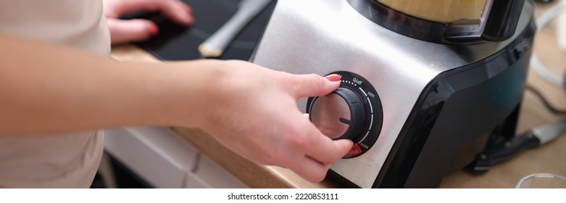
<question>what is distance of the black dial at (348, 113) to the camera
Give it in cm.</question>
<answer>About 72.8 cm.</answer>
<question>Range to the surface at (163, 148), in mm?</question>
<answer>About 922 mm.</answer>
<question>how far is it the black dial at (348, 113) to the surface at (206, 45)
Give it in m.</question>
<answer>About 0.240 m.</answer>
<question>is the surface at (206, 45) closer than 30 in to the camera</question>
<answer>No.</answer>
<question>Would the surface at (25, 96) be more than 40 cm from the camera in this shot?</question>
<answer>Yes.</answer>
